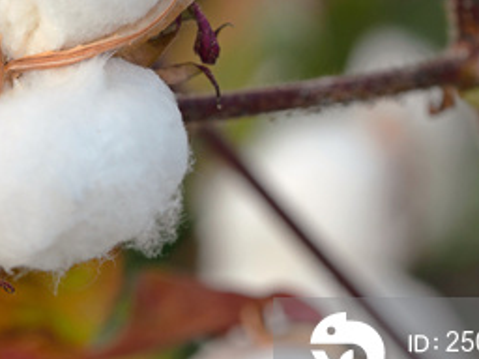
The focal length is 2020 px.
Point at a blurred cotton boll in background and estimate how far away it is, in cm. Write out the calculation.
Location: (339, 189)
Opposite edges: (201, 272), (455, 116)
Size in the image = sqrt((455 - 201)^2 + (272 - 116)^2) = 298 px
True size: about 7.5 cm
Depth = focal length * true size / size in the image = 2020 * 7.5 / 298 = 50.8 cm
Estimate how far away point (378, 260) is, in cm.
49.6
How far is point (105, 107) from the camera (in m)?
0.252
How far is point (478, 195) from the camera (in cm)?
55.0
